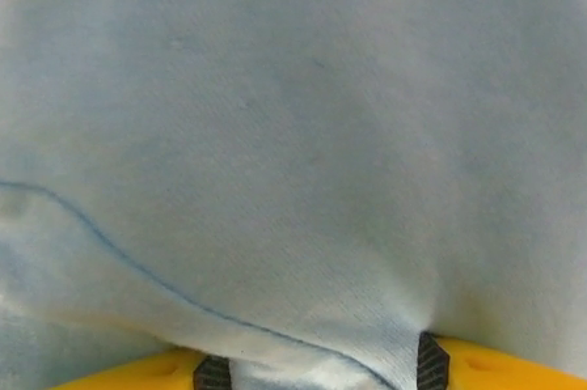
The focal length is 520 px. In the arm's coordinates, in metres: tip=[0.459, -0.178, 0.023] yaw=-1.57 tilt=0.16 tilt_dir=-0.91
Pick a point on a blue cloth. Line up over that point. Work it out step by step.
Blue cloth: pixel (309, 113)
Going straight down, the gripper lands at: (321, 363)
Error right in the image: about 0.000 m
Error up in the image: about 0.044 m
Image right, in the arm's axes = (cos(yaw), sin(yaw)) = (cos(-1.57), sin(-1.57)) = (0.001, -1.000)
Image up, in the arm's axes = (-sin(yaw), cos(yaw)) = (1.000, 0.001)
Move = error right * image right + error up * image up = 0.000 * (0.001, -1.000) + 0.044 * (1.000, 0.001) = (0.044, 0.000) m
Target = tip + move = (0.459, -0.178) + (0.044, 0.000) = (0.503, -0.178) m
Length of the move = sqrt(0.044^2 + 0.000^2) = 0.044 m
Lined up to begin with (within 0.02 m)? 0.044 >= 0.02, so no
